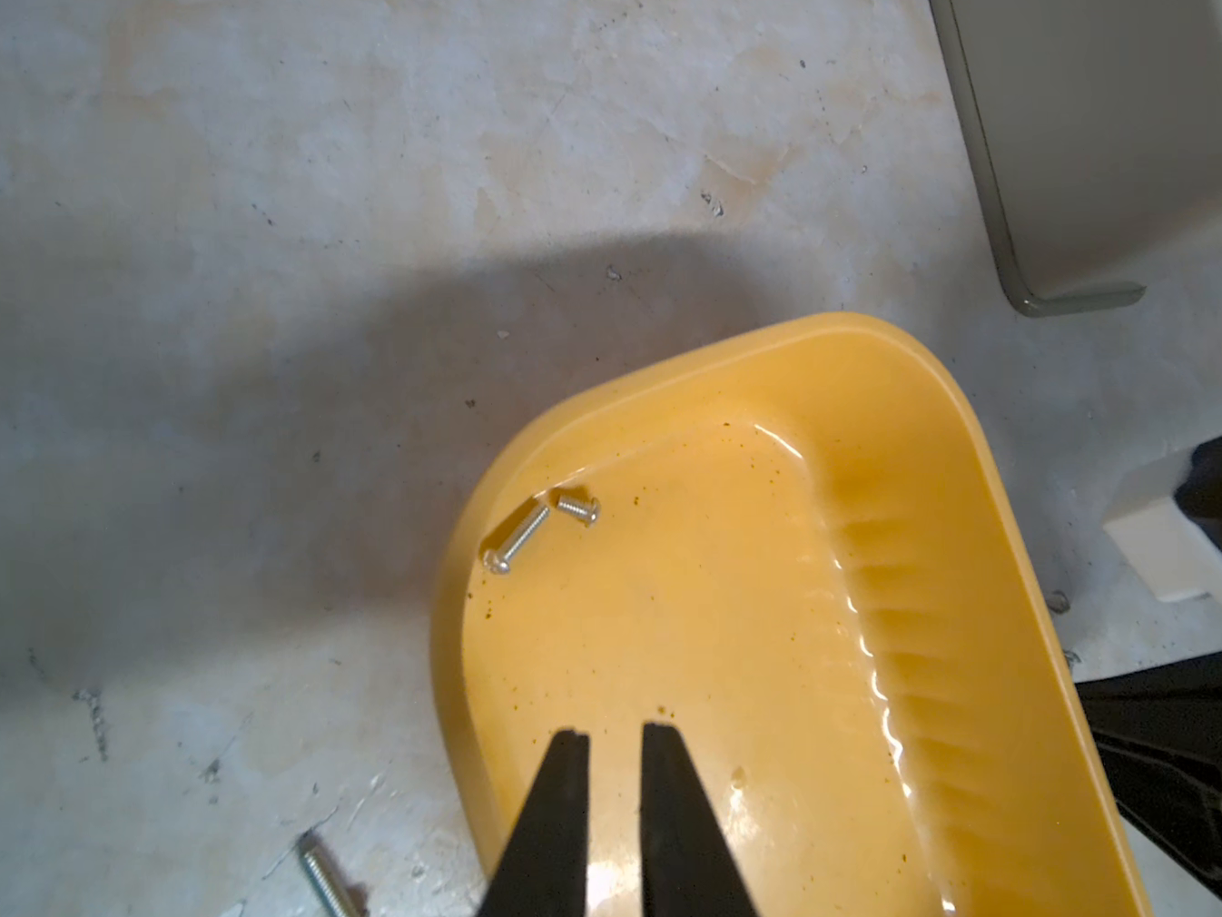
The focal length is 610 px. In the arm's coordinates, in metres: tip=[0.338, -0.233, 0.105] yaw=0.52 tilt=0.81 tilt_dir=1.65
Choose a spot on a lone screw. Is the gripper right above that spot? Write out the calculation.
Lone screw: pixel (334, 891)
Where the gripper would land: (509, 669)
Error right in the image ~ -0.040 m
Error up in the image ~ -0.045 m
Image right, in the arm's axes = (cos(yaw), sin(yaw)) = (cos(0.52), sin(0.52)) = (0.868, 0.497)
Image up, in the arm's axes = (-sin(yaw), cos(yaw)) = (-0.497, 0.868)
Move = error right * image right + error up * image up = -0.040 * (0.868, 0.497) + (-0.045) * (-0.497, 0.868) = (-0.012, -0.059) m
Target = tip + move = (0.338, -0.233) + (-0.012, -0.059) = (0.326, -0.292) m
Distance to move = sqrt((-0.012)**2 + (-0.059)**2) = 0.060 m
Lined up (within 0.02 m)? 0.060 >= 0.02, so no
